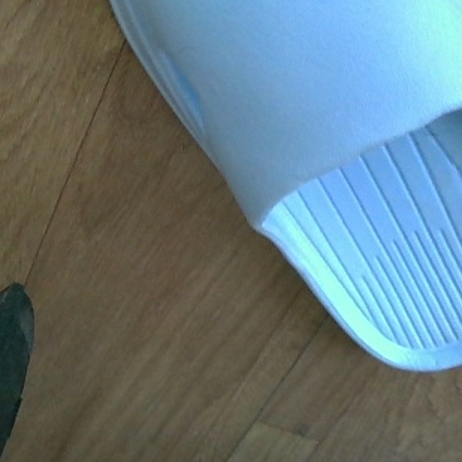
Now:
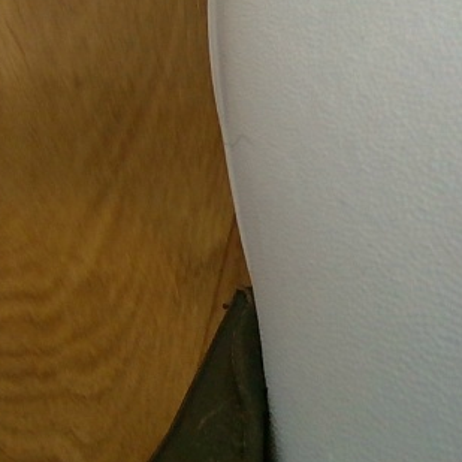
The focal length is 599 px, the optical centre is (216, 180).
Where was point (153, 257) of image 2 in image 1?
[62, 53]
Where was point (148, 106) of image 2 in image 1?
out of view
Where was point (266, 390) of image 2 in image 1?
on the gripper
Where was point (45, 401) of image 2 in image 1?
out of view
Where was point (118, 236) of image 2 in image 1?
[37, 33]
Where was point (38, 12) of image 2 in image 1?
out of view
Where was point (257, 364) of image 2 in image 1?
on the gripper
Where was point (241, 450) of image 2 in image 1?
on the gripper
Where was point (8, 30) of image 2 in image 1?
out of view
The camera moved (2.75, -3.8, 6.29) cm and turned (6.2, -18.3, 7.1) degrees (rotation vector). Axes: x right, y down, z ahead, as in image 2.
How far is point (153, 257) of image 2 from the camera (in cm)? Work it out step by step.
In image 1: (62, 53)
Lens distortion: small
Without the rotation = (62, 53) rotated by (-6.2, 18.3, -7.1) degrees = (247, 130)
Shift in y = 130 - 257 = -127 px
Pixels from centre = 130 - 180 = -50 px
Depth = (focal length * move down - pixels from centre * move ahead) / shift = (599 * (-3.8) - (-50) * 6.29) / (-127) = (-2276.2 - (-314.5)) / (-127) = -1961.7 / (-127) = 15.4 cm
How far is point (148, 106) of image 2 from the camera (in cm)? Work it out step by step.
In image 1: out of view, so can't triangulate
Depth ~ 13.8 cm
